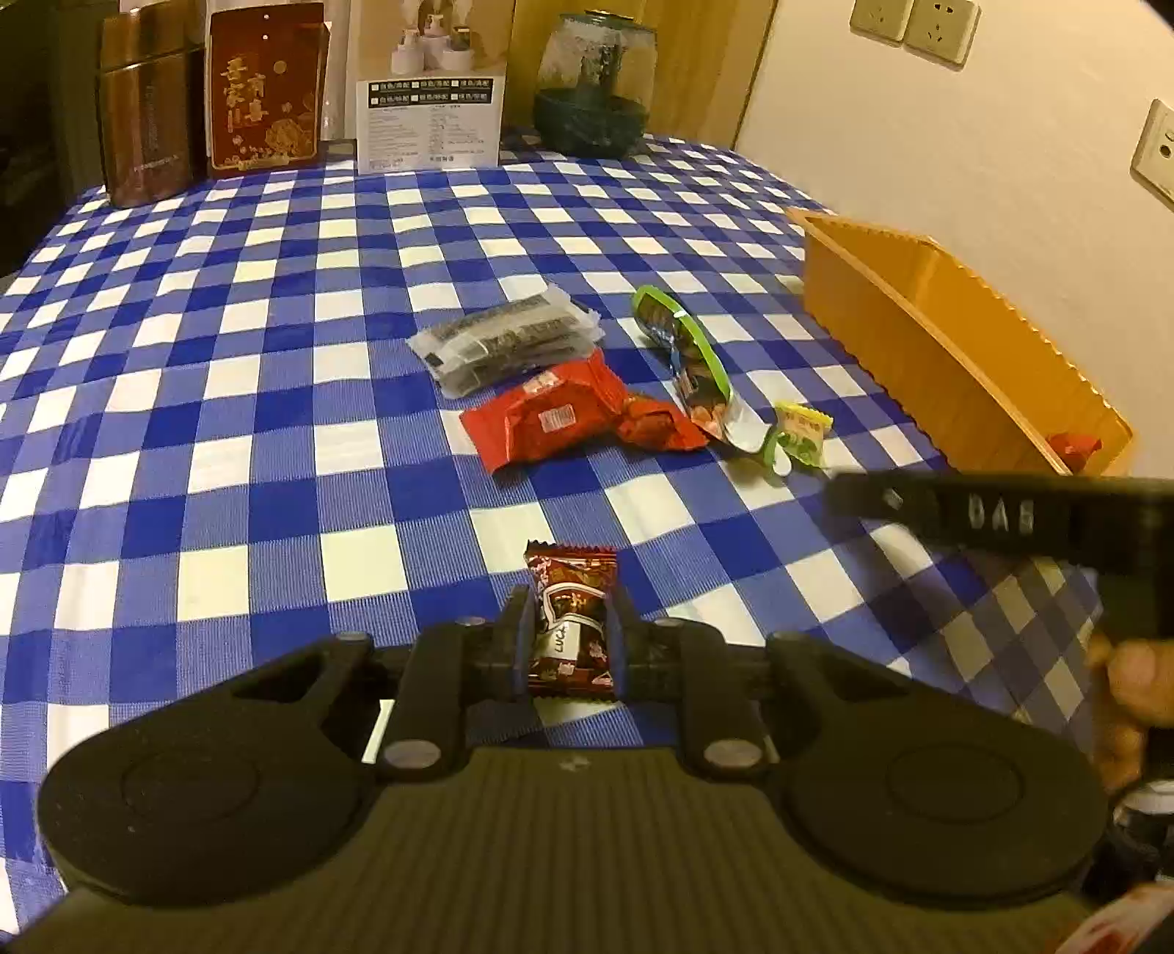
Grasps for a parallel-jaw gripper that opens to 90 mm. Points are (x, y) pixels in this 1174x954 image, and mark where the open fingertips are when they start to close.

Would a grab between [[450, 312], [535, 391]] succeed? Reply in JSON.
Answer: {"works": true}

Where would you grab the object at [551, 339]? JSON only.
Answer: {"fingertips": [[472, 310], [550, 384]]}

